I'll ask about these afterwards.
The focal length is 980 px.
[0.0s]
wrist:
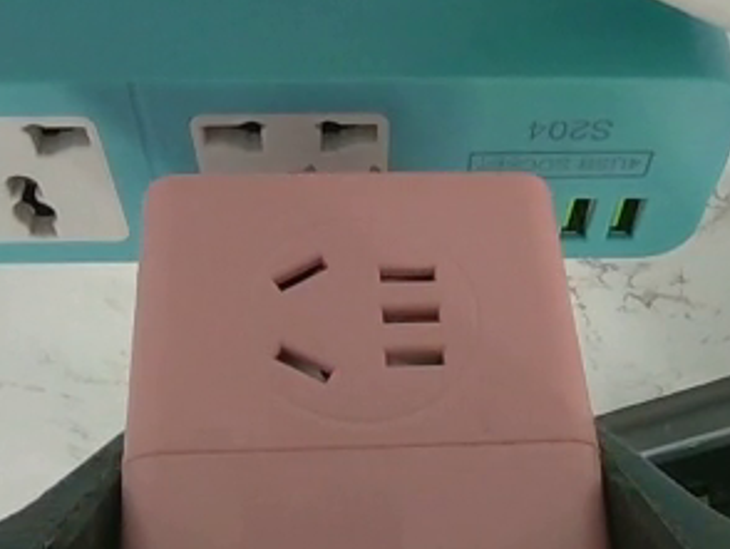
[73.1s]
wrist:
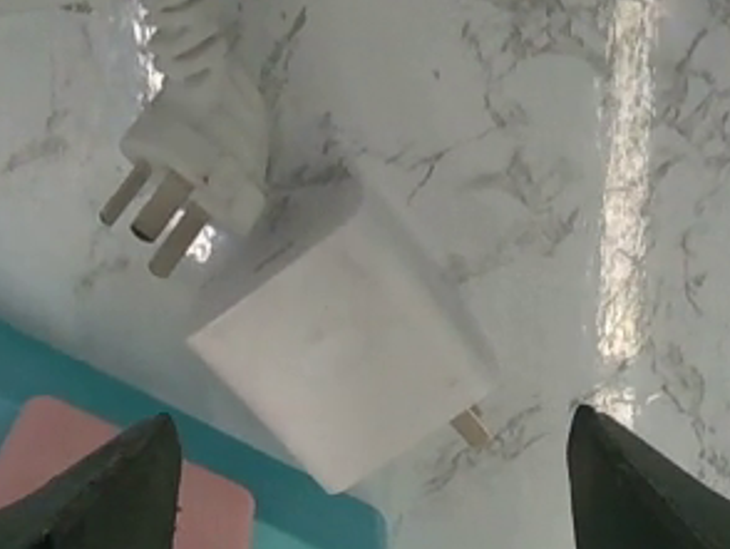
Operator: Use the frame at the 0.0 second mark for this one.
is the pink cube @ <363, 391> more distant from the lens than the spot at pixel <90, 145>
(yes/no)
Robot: no
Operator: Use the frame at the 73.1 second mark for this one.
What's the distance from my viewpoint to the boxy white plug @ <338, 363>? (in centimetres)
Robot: 23 cm
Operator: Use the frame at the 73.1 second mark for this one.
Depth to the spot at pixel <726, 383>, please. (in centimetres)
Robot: 27 cm
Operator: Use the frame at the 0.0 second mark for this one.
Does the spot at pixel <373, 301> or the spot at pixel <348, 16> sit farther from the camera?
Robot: the spot at pixel <348, 16>
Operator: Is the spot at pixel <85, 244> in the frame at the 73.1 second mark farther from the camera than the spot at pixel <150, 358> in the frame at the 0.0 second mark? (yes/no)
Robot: yes
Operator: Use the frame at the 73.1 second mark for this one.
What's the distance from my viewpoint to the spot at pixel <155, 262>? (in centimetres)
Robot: 22 cm
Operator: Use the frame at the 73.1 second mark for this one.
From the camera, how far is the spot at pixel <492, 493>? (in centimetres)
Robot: 28 cm
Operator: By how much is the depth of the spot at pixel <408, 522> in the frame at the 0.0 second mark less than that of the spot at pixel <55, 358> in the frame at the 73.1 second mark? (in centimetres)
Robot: 14 cm
